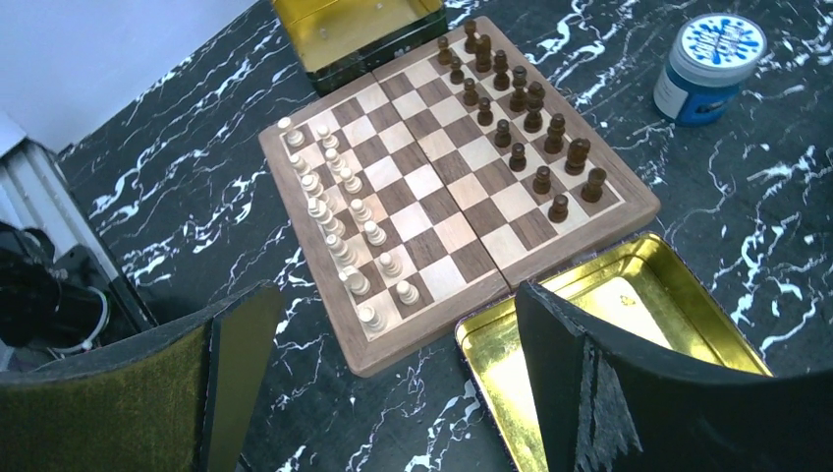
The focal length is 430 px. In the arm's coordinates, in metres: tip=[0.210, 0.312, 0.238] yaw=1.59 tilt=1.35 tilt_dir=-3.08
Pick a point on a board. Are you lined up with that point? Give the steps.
Board: at (458, 210)
Where the gripper would land if lowered straight down: (464, 384)
Gap right in the image ≈ 0.007 m
Gap up in the image ≈ 0.143 m
Image right, in the arm's axes = (cos(yaw), sin(yaw)) = (cos(1.59), sin(1.59)) = (-0.019, 1.000)
Image up, in the arm's axes = (-sin(yaw), cos(yaw)) = (-1.000, -0.019)
Move = gap right × image right + gap up × image up = 0.007 × (-0.019, 1.000) + 0.143 × (-1.000, -0.019) = (-0.143, 0.004) m
Target = tip + move = (0.210, 0.312) + (-0.143, 0.004) = (0.067, 0.316) m
Distance to move = √((-0.143)² + 0.004²) = 0.143 m
Lined up (within 0.02 m)? 0.143 ≥ 0.02, so no
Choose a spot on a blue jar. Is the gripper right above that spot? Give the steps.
Blue jar: at (718, 49)
Where the gripper would land if lowered straight down: (464, 384)
Gap right in the image ≈ 0.232 m
Gap up in the image ≈ 0.239 m
Image right, in the arm's axes = (cos(yaw), sin(yaw)) = (cos(1.59), sin(1.59)) = (-0.019, 1.000)
Image up, in the arm's axes = (-sin(yaw), cos(yaw)) = (-1.000, -0.019)
Move = gap right × image right + gap up × image up = 0.232 × (-0.019, 1.000) + 0.239 × (-1.000, -0.019) = (-0.243, 0.227) m
Target = tip + move = (0.210, 0.312) + (-0.243, 0.227) = (-0.033, 0.539) m
Distance to move = √((-0.243)² + 0.227²) = 0.333 m
Lined up (within 0.02 m)? 0.333 ≥ 0.02, so no
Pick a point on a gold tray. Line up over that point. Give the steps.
Gold tray: at (635, 287)
Where the gripper would land if lowered straight down: (464, 384)
Gap right in the image ≈ 0.142 m
Gap up in the image ≈ 0.067 m
Image right, in the arm's axes = (cos(yaw), sin(yaw)) = (cos(1.59), sin(1.59)) = (-0.019, 1.000)
Image up, in the arm's axes = (-sin(yaw), cos(yaw)) = (-1.000, -0.019)
Move = gap right × image right + gap up × image up = 0.142 × (-0.019, 1.000) + 0.067 × (-1.000, -0.019) = (-0.070, 0.141) m
Target = tip + move = (0.210, 0.312) + (-0.070, 0.141) = (0.140, 0.453) m
Distance to move = √((-0.070)² + 0.141²) = 0.157 m
Already lined up (within 0.02 m)? 0.157 ≥ 0.02, so no
